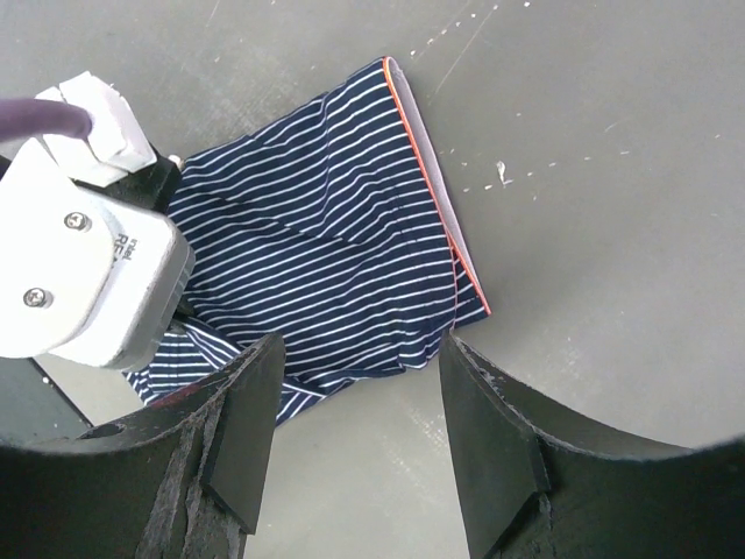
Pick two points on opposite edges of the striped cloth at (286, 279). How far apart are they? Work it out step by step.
Physical span ≈ 15.8 cm
Edge pixels: (232, 142), (331, 394)
Span in pixels = √((331 - 232)² + (394 - 142)²) = 271 px
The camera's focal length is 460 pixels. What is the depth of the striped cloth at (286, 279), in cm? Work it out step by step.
Distance from the camera = focal length · physical span / span in pixels = 460 · 15.8 / 271 = 26.8 cm
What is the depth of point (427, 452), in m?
0.268
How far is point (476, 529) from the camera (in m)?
0.101
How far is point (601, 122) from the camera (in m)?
0.234
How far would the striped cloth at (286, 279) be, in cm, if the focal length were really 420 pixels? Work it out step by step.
Distance from the camera = focal length · physical span / span in pixels = 420 · 15.8 / 271 = 24.5 cm
